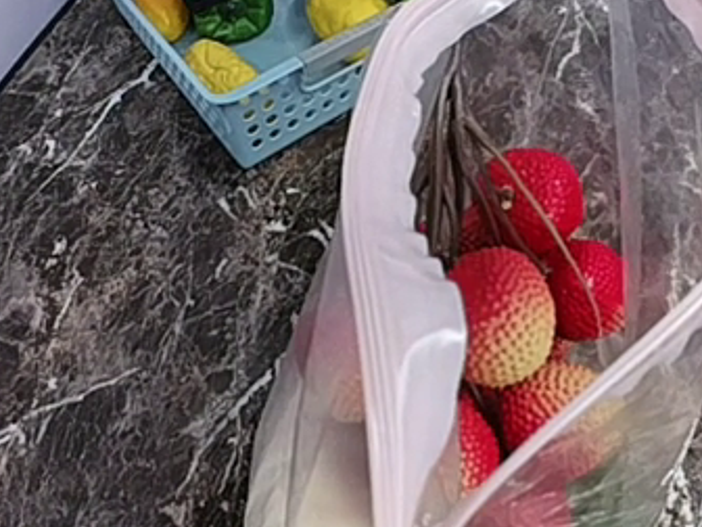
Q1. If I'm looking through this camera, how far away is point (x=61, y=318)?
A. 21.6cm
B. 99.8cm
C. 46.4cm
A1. C.

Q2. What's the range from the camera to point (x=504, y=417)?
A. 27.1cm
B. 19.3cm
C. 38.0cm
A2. B.

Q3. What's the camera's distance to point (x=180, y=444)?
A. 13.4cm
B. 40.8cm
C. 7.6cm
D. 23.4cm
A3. B.

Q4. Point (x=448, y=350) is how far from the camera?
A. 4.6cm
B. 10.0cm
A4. B.

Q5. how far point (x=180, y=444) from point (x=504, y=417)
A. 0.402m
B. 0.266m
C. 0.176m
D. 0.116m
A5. B.

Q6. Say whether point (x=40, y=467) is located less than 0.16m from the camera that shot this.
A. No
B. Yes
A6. A.

